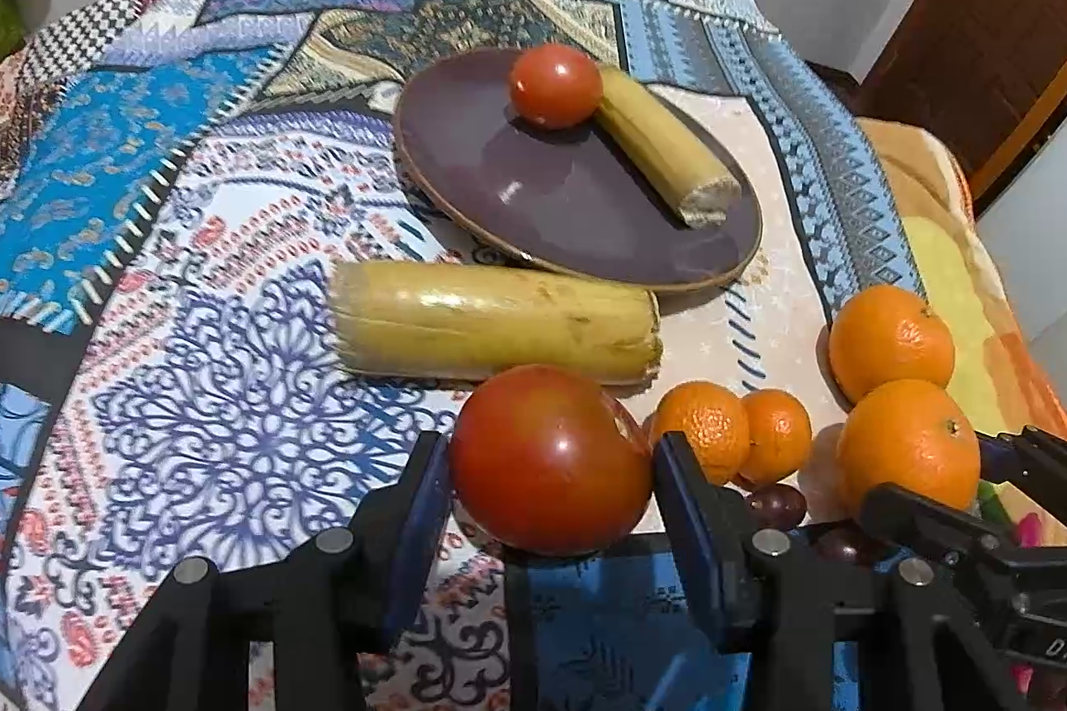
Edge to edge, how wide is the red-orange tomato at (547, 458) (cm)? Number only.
4.6
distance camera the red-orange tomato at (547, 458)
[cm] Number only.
10.1
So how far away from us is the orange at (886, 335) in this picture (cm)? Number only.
19.0
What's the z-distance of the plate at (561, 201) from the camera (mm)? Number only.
232
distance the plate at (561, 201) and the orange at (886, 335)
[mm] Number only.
162
